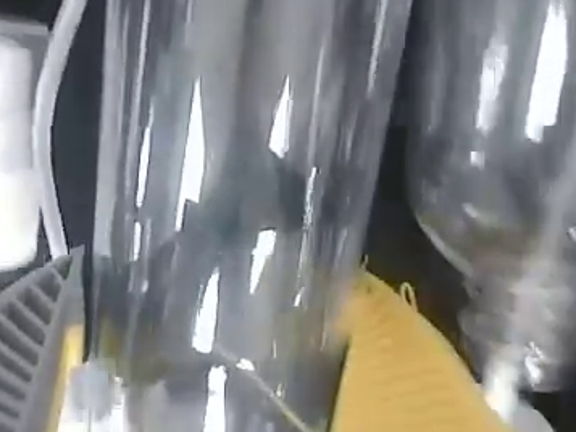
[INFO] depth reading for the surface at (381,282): 6.1 inches
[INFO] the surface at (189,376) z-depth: 5.0 inches
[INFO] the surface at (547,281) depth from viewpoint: 5.8 inches
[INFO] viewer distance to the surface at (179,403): 5.1 inches
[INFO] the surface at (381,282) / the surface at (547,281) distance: 1.2 inches
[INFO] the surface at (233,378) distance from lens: 5.1 inches
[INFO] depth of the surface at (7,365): 4.7 inches
